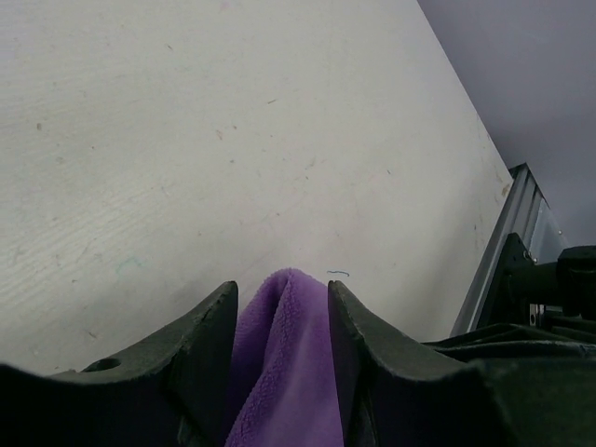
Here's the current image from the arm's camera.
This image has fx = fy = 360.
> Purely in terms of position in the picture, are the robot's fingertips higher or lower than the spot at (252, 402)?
higher
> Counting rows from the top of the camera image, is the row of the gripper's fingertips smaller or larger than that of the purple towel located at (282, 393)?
smaller
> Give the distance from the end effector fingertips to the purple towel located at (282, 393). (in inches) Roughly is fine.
approx. 3 in
